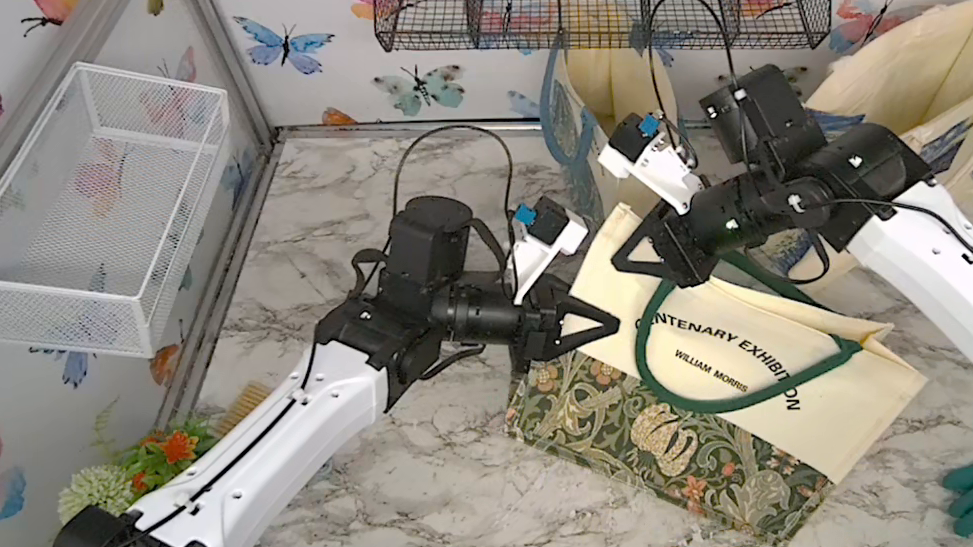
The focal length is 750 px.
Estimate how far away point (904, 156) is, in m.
0.524
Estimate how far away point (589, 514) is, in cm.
85.5
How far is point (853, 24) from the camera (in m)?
1.128
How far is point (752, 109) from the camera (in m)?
0.565
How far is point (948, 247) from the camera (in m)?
0.488
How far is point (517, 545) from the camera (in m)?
0.833
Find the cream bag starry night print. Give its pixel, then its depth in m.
(951, 65), 1.072 m
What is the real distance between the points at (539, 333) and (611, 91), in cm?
61.1
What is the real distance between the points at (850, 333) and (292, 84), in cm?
90.1
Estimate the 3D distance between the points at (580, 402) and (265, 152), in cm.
80.3
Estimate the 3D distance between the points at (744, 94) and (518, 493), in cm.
55.2
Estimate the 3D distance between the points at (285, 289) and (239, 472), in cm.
63.3
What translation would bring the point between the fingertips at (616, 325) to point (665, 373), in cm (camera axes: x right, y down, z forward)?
5.0, 5.3, 3.1
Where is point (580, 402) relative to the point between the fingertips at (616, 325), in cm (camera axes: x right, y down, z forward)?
-3.4, 7.5, 0.6
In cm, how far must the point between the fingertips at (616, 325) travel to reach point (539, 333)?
9.5
